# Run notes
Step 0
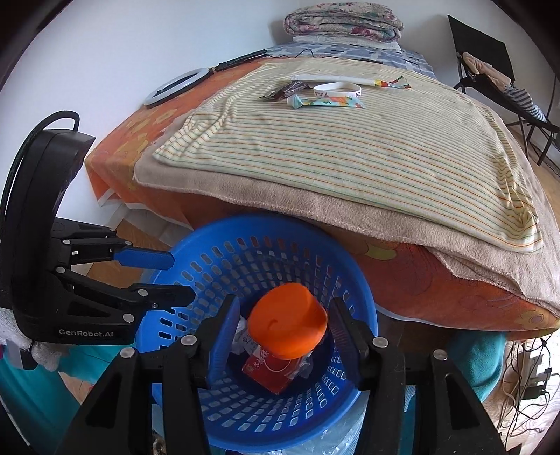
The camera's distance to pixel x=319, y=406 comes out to 16.2 centimeters.
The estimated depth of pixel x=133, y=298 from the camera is 10.5 centimeters.
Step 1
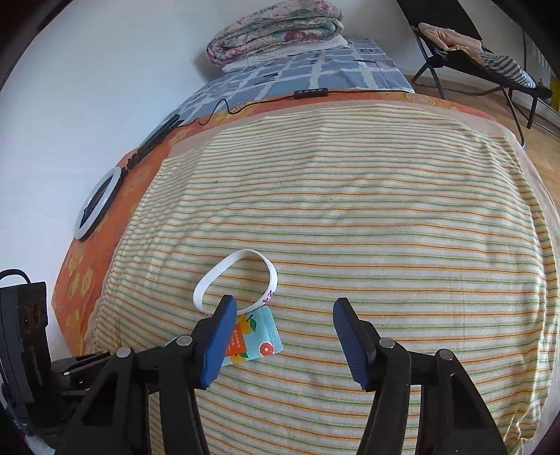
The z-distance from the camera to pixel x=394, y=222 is 15.9 centimeters.
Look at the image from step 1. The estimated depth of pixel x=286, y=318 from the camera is 15.0 centimeters.
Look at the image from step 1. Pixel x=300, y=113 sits 27.3 centimeters from the camera.
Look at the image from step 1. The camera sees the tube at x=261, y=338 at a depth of 14.5 centimeters.
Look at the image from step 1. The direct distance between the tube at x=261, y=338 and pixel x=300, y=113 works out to 29.1 centimeters.
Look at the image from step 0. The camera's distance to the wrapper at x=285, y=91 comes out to 27.7 centimeters.
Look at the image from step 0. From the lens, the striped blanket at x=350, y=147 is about 19.5 centimeters away.
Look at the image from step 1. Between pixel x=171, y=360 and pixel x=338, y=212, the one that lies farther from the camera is pixel x=338, y=212.
